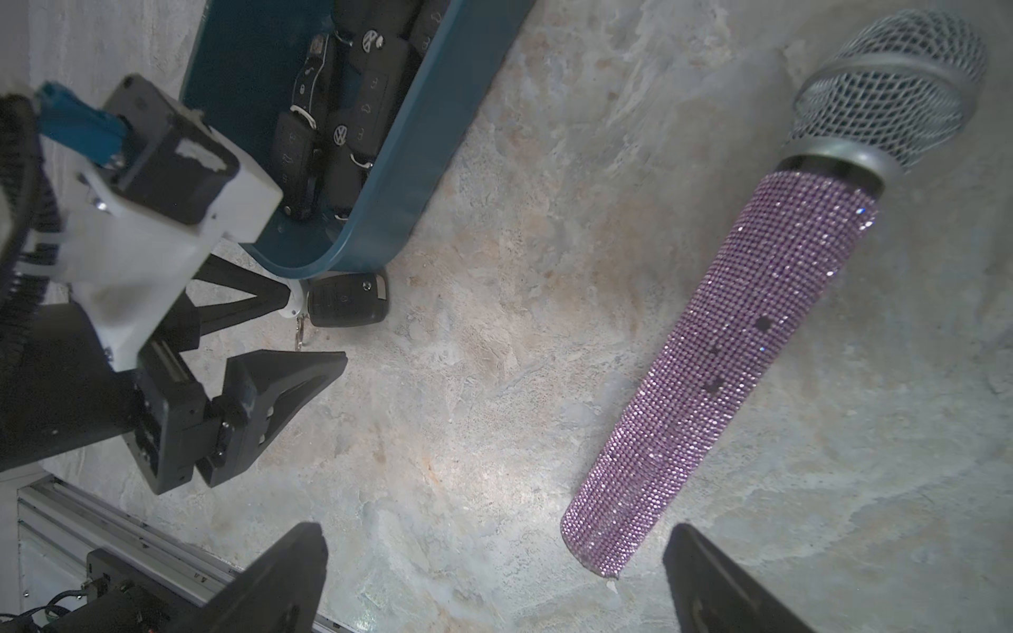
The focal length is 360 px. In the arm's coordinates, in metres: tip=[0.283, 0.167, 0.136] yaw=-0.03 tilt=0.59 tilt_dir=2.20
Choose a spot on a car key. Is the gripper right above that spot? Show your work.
Car key: pixel (347, 301)
Going straight down, the gripper lands at: (575, 421)
Offset right in the image: about -0.156 m
Offset up in the image: about 0.068 m
Image right, in the arm's axes = (cos(yaw), sin(yaw)) = (cos(-0.03), sin(-0.03)) = (1.000, -0.030)
Image up, in the arm's axes = (-sin(yaw), cos(yaw)) = (0.030, 1.000)
Move = offset right * image right + offset up * image up = -0.156 * (1.000, -0.030) + 0.068 * (0.030, 1.000) = (-0.154, 0.073) m
New position = tip + move = (0.283, 0.167) + (-0.154, 0.073) = (0.129, 0.240) m
Length of the move = sqrt((-0.154)^2 + 0.073^2) = 0.170 m
Lined up (within 0.02 m)? 0.170 >= 0.02, so no
